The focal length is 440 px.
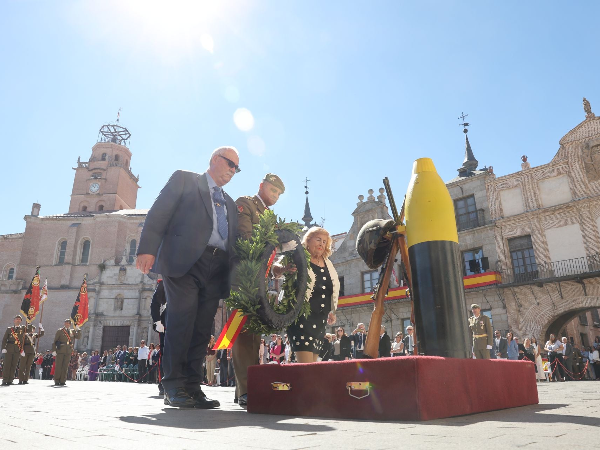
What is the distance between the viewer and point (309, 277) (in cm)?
441

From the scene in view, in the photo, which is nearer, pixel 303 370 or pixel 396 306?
pixel 303 370

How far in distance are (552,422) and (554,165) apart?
2429 centimetres

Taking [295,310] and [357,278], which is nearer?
[295,310]

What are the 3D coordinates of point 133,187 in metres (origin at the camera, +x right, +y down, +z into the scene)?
(-20.51, -4.59, 53.12)

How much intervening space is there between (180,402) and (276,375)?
0.94 m

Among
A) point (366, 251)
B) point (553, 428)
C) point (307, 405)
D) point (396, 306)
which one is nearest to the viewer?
point (553, 428)

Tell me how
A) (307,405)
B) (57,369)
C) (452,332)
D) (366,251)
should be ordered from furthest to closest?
(57,369) > (366,251) > (452,332) > (307,405)

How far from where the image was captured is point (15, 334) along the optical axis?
519 inches

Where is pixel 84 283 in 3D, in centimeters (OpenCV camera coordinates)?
(-1276, 347, 2556)

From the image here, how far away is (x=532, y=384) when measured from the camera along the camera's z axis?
4.04 meters

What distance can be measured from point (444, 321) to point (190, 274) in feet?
7.39

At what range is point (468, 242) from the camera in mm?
24796

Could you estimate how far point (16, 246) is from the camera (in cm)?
4441

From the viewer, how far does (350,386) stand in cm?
282

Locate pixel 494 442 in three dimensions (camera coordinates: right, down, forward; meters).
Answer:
(0.76, 0.85, 1.72)

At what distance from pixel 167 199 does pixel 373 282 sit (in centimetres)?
2441

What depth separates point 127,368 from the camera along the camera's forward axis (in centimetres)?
2348

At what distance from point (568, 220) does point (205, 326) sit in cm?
2280

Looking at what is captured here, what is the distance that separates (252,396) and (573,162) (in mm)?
24376

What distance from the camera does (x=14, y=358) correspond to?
1285 centimetres

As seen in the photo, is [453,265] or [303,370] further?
[453,265]

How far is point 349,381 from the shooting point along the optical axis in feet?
9.32
